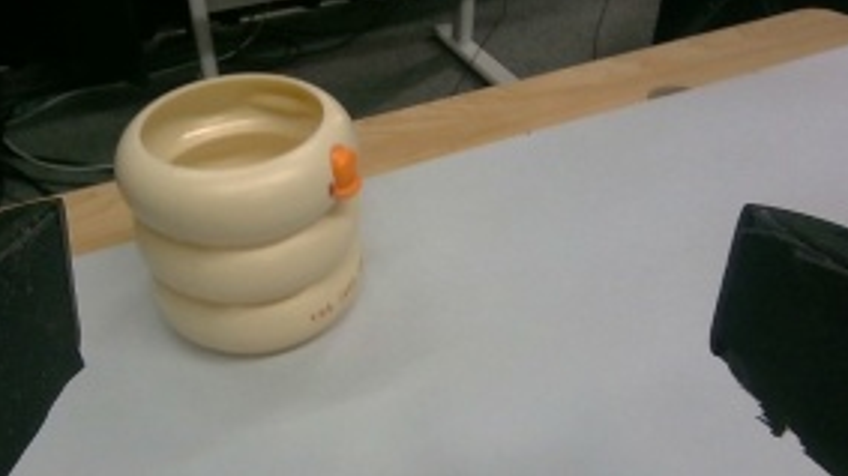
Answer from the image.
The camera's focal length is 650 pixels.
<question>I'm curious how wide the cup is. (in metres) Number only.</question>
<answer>0.096</answer>
